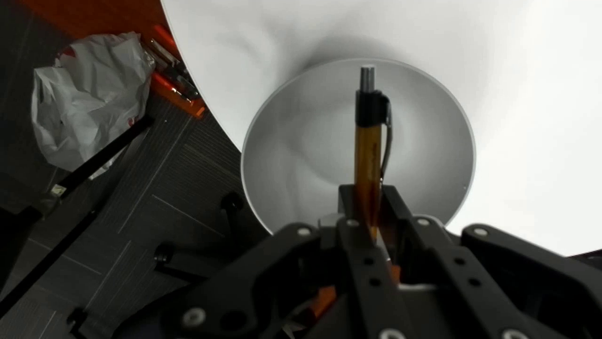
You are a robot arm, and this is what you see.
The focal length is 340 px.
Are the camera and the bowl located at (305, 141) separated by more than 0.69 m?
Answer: No
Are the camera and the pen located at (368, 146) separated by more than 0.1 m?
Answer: Yes
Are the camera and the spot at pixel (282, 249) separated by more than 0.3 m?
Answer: No
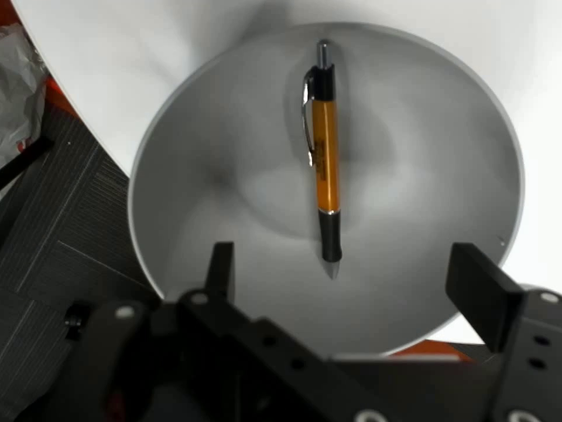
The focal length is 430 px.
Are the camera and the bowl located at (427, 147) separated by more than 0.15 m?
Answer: Yes
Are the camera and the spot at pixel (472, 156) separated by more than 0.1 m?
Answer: Yes
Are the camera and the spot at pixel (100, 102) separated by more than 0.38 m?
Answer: No
